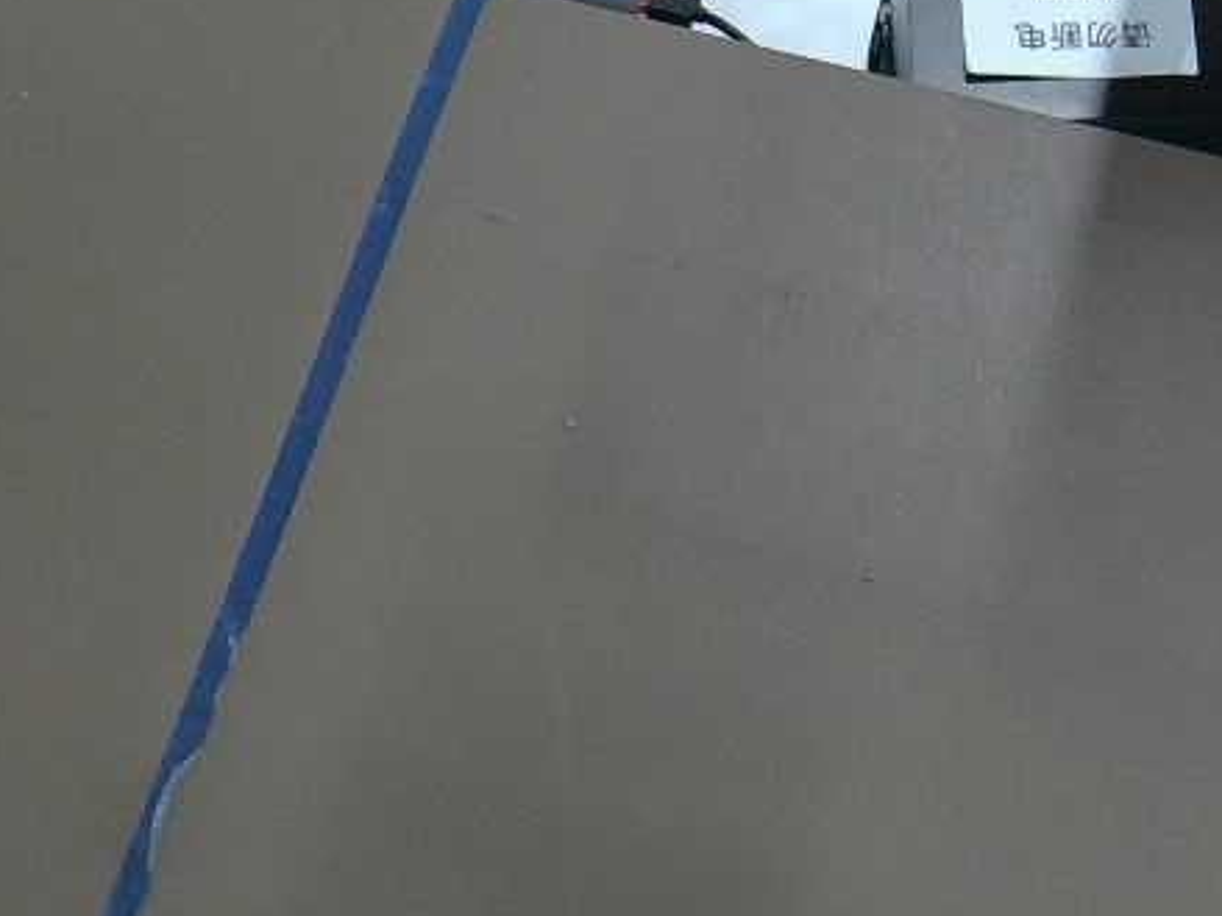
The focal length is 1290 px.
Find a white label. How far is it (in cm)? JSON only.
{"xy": [1048, 12], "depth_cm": 44.4}
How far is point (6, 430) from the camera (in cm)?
39.0
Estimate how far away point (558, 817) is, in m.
0.365
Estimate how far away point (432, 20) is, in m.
0.415
